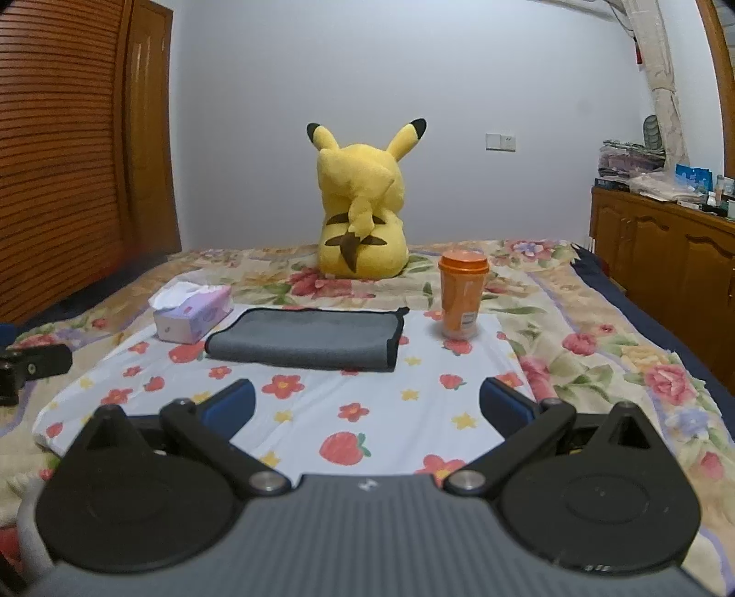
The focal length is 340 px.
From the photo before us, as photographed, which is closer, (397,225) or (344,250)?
(344,250)

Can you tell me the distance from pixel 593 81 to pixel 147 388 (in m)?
2.305

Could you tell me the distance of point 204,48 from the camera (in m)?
1.454

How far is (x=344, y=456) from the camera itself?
1.027ft

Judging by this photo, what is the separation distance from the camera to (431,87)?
1499mm

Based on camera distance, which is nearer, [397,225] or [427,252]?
[397,225]

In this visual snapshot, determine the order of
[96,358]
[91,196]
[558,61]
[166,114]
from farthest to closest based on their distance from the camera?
[166,114] > [558,61] > [91,196] > [96,358]

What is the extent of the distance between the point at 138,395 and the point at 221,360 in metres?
0.143

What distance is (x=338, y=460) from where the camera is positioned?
307mm

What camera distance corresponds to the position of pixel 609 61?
1.232 m

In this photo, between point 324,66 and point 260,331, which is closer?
point 260,331

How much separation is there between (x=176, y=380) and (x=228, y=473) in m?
0.452

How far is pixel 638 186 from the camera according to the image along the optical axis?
114.5 cm

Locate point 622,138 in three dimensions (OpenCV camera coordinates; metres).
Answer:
(1.476, -0.953, 1.407)

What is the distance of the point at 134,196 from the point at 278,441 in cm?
102.1

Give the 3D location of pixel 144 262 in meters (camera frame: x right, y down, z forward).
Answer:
(-0.724, -0.125, 0.916)

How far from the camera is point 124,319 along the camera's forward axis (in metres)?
0.623

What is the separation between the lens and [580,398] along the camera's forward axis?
0.380m

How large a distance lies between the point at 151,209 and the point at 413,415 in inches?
76.00

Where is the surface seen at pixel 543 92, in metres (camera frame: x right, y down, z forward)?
(0.942, -1.135, 1.415)

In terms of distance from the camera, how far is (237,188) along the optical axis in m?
1.794

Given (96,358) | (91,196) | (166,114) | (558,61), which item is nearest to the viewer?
(96,358)

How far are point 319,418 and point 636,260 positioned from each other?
159.2 cm
